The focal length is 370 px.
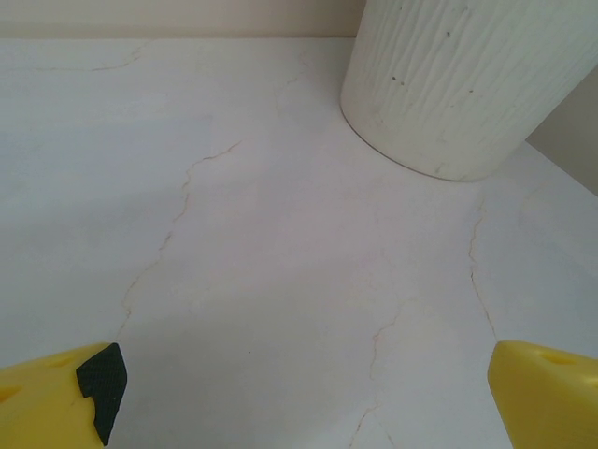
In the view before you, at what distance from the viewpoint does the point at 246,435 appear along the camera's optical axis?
7.73 inches

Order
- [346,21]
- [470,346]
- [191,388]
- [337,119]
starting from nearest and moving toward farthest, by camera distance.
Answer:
[191,388], [470,346], [337,119], [346,21]

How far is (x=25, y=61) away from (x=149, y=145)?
16.9cm

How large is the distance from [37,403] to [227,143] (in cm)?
31.1

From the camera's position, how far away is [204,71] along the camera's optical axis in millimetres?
431

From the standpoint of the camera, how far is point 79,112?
0.332 metres

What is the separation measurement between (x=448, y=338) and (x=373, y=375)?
0.236 feet

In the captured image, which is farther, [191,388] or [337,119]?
[337,119]

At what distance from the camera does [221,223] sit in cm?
28.9

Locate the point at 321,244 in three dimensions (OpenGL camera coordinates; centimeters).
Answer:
(1.8, -1.7, -30.0)

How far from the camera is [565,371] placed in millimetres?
72

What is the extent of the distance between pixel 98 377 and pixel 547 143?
655mm

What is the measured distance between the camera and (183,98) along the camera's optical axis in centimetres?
38.6

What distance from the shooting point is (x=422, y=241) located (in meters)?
0.332

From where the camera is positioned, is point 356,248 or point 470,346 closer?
point 470,346

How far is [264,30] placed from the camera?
53.0 cm

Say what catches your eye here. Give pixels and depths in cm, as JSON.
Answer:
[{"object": "bin", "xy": [457, 84], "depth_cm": 33.1}]

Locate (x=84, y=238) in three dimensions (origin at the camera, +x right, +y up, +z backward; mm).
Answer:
(-148, -10, -250)
